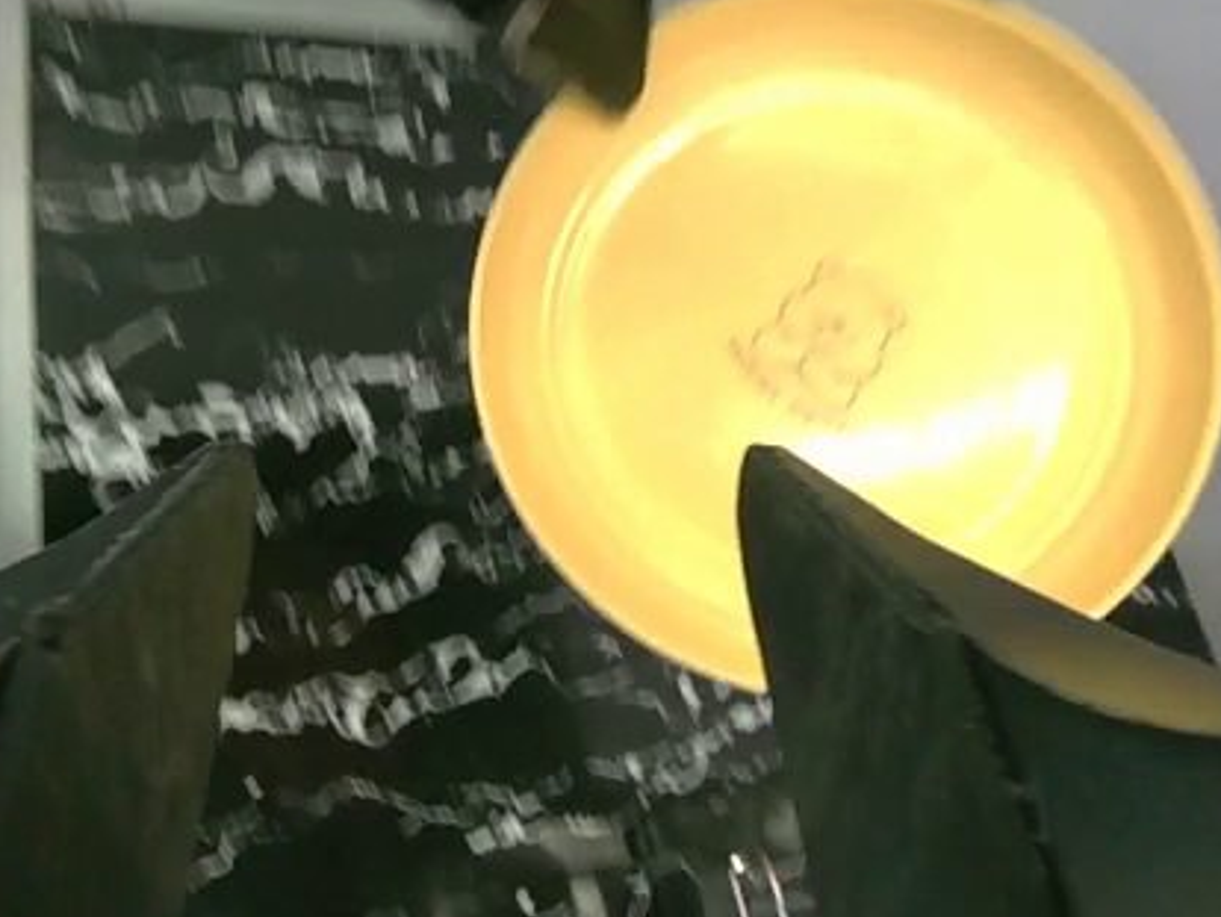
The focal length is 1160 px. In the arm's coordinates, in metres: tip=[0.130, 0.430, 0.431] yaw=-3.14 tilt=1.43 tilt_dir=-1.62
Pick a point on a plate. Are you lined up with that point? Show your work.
Plate: at (889, 237)
Where the gripper would land if lowered vertically: (169, 851)
Offset right in the picture ≈ 0.151 m
Offset up in the picture ≈ 0.131 m
Picture right, in the arm's axes = (cos(yaw), sin(yaw)) = (cos(-3.14), sin(-3.14)) = (-1.000, -0.002)
Picture up, in the arm's axes = (-sin(yaw), cos(yaw)) = (0.002, -1.000)
Move = offset right * picture right + offset up * picture up = 0.151 * (-1.000, -0.002) + 0.131 * (0.002, -1.000) = (-0.151, -0.131) m
Goal = tip + move = (0.130, 0.430) + (-0.151, -0.131) = (-0.021, 0.299) m
Length of the move = sqrt((-0.151)^2 + (-0.131)^2) = 0.200 m
Lined up (within 0.02 m)? 0.200 >= 0.02, so no
